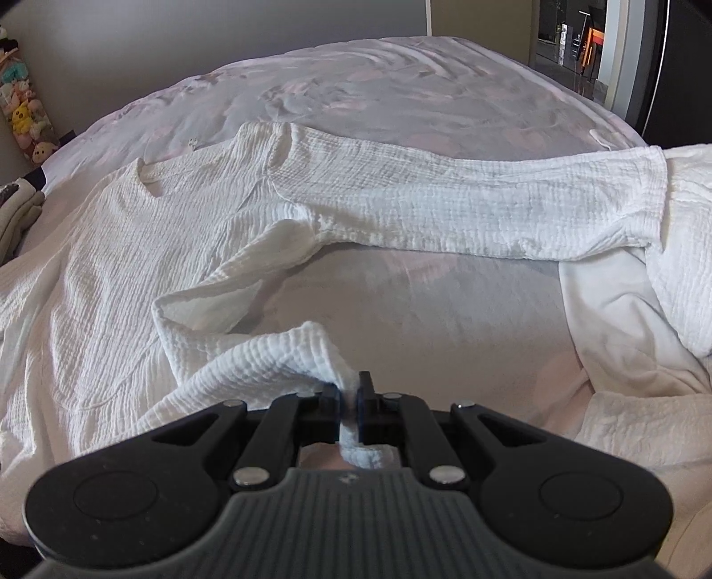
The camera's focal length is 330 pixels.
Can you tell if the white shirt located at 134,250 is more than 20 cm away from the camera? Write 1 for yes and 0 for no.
1

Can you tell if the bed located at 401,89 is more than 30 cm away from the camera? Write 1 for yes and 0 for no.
1

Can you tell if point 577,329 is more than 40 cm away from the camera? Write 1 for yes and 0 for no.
0

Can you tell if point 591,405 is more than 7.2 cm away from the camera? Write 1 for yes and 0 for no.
1

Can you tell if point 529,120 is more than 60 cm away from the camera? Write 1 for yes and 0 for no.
0

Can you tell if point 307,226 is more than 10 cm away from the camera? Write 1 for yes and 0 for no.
1

